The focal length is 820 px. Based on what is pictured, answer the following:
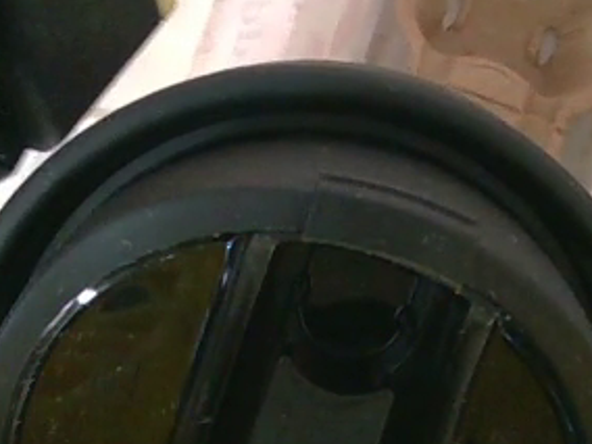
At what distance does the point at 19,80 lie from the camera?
0.480ft

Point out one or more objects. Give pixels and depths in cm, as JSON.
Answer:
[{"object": "lidded coffee cup", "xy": [294, 380], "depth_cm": 8.1}]

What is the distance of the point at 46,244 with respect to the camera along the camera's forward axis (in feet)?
0.31

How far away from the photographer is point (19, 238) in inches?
3.70

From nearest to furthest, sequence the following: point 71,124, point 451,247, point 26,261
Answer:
1. point 451,247
2. point 26,261
3. point 71,124

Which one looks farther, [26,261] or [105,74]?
[105,74]

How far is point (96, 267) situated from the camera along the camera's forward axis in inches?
3.02

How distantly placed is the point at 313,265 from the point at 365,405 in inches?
0.59

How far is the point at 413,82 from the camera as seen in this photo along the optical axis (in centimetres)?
8.9

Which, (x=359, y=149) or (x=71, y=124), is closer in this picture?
(x=359, y=149)

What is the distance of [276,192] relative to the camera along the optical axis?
7.4 centimetres

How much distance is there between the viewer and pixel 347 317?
0.08 meters

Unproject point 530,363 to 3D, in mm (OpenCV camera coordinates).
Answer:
(22, 13, 78)

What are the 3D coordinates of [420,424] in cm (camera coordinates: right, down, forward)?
(1.2, 2.0, 8.1)

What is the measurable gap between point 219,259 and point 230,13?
14.8 cm

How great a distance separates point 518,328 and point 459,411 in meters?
0.01

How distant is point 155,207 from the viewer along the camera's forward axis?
0.08 metres

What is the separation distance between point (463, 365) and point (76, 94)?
0.10m
